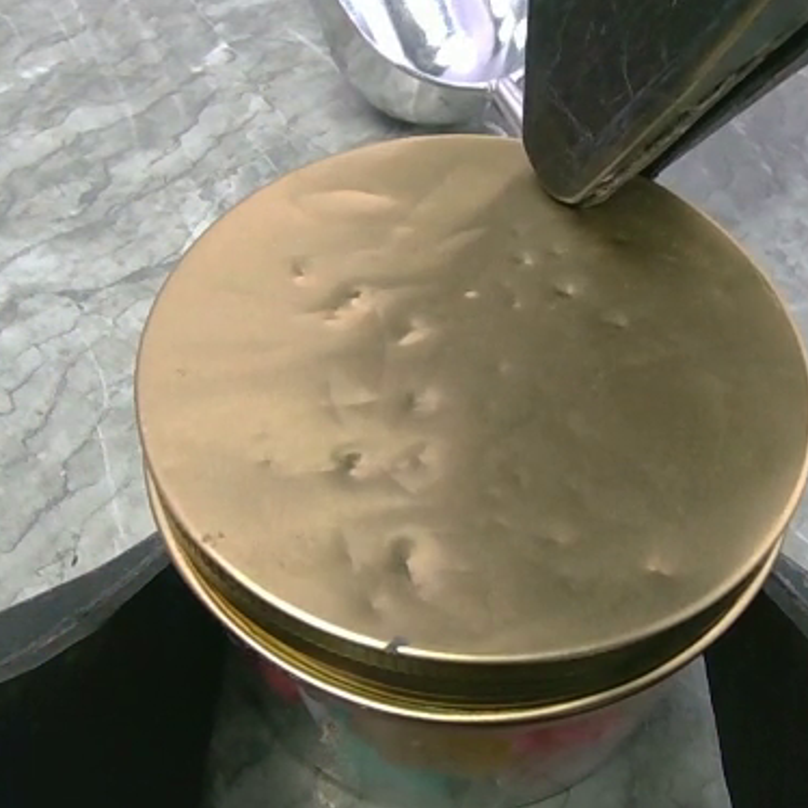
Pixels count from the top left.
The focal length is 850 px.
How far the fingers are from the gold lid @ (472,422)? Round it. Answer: 2 inches.
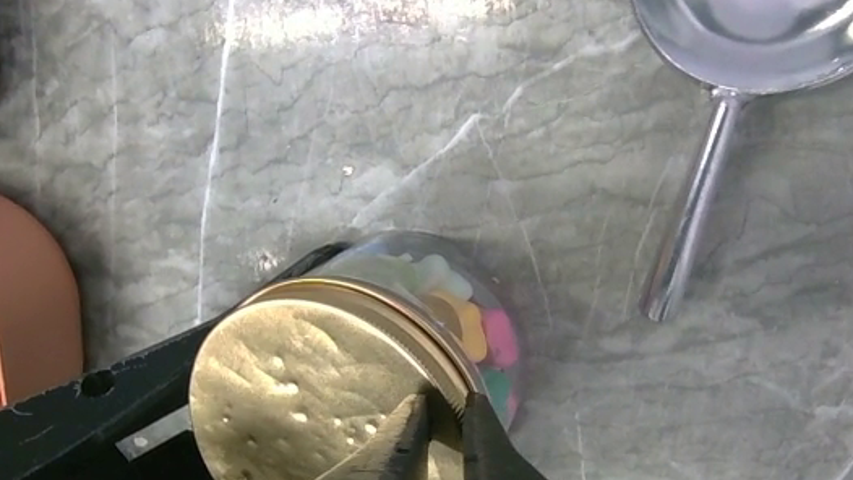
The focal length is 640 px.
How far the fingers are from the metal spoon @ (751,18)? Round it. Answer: 4 inches.
